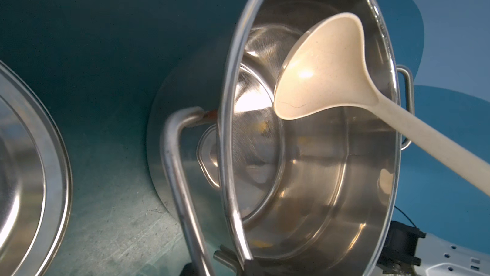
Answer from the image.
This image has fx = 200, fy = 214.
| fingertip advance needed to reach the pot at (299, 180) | 0.178 m |
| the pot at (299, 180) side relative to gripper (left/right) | Right |
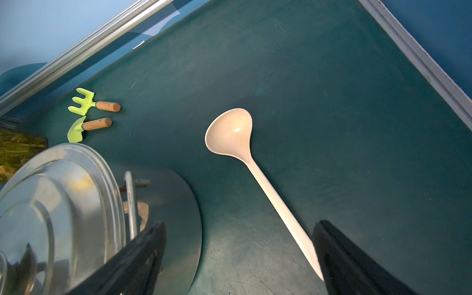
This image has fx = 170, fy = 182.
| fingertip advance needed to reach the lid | 0.050 m |
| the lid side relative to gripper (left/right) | Left |
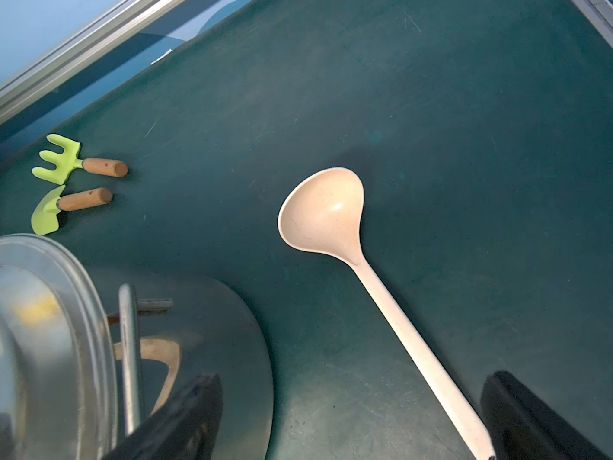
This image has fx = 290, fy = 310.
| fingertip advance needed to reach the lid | 0.025 m |
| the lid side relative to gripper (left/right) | Left |
